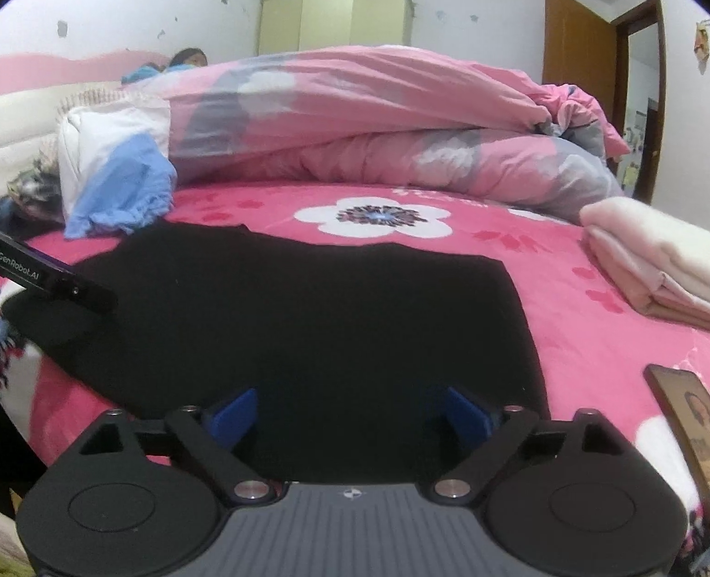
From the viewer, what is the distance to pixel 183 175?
69.4 centimetres

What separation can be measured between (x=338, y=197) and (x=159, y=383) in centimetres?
53.0

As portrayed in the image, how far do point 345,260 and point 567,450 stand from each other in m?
0.30

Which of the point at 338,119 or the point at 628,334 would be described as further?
the point at 338,119

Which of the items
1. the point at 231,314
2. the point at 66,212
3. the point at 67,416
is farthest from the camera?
the point at 66,212

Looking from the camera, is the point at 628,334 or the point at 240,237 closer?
the point at 628,334

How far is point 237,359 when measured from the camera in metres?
0.19

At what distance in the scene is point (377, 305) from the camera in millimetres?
268

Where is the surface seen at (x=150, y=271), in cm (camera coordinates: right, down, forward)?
(-20.0, -2.0, 29.5)

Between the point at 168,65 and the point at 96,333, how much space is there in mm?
1704

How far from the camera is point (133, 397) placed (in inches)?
6.15

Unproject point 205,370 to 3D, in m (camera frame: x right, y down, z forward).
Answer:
(-0.087, 0.047, 0.184)

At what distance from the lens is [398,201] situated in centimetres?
63.6

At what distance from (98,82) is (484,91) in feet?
4.74

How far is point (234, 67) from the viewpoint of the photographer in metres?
0.63

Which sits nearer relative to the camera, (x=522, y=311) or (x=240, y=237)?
(x=522, y=311)

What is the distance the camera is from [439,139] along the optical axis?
0.70 metres

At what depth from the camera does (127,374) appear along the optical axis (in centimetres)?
17.1

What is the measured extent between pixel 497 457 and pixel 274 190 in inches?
27.03

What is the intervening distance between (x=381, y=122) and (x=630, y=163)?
3.38 m

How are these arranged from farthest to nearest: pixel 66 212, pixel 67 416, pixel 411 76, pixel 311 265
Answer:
1. pixel 411 76
2. pixel 66 212
3. pixel 311 265
4. pixel 67 416

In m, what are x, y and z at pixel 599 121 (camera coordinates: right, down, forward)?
(0.697, -0.492, 0.717)

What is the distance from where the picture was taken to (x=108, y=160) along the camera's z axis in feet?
1.48
